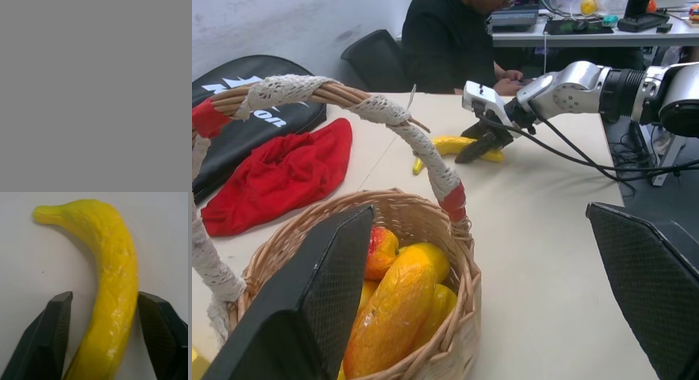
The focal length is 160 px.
Depth estimate for the banana located at (111, 290), please. Give it in meters. -> 0.073 m
I need to know which is nearer the camera, the point at (117, 263) or the point at (37, 211). -> the point at (117, 263)
Along the viewing direction, how far away is the point at (105, 291) (meters)? -> 0.074 m
Range to the point at (125, 240) (meters)? -> 0.083 m
How far into the scene is the point at (103, 312), counting from the camera (meters)? -> 0.071 m
Depth reading at the point at (112, 217) (meters)? -> 0.087 m
